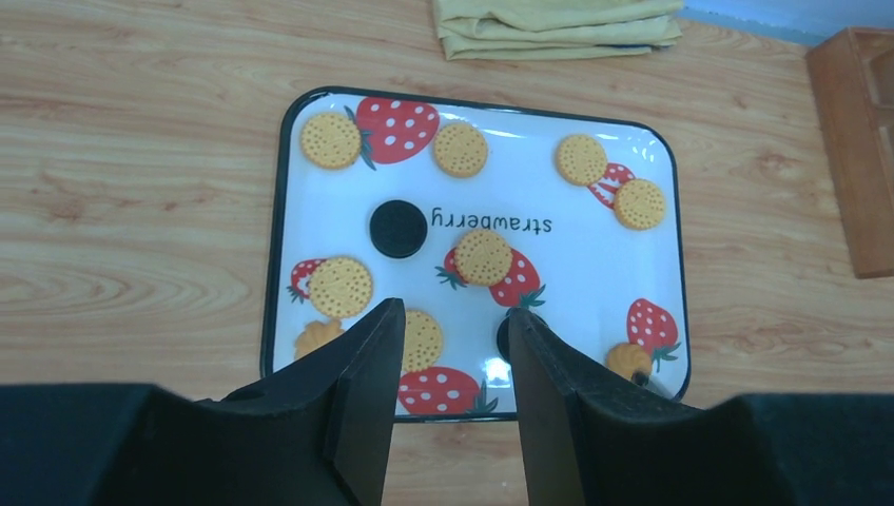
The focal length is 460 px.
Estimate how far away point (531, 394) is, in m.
0.103
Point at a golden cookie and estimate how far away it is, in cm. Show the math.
Pixel: (339, 285)
Opposite edges: (308, 287), (371, 287)
Size in the image = 371 - 308 = 63 px
True size ≈ 4.8 cm
Depth = focal length * true size / size in the image = 460 * 4.8 / 63 = 35.0 cm
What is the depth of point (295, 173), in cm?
36.5
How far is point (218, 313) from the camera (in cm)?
34.1
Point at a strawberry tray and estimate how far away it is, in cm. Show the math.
Pixel: (594, 276)
Opposite edges: (271, 245), (683, 281)
Size in the image = sqrt((683 - 271)^2 + (281 - 245)^2) = 414 px
True size ≈ 36.0 cm
Depth = focal length * true size / size in the image = 460 * 36.0 / 414 = 40.0 cm
